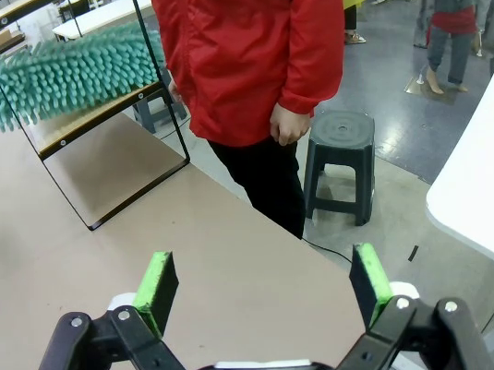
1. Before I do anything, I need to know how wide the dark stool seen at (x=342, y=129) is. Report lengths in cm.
28.4 cm
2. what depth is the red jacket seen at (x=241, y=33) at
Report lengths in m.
0.569 m
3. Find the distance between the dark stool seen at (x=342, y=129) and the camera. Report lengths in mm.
1319 mm
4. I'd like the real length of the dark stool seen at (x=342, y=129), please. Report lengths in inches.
17.4 in
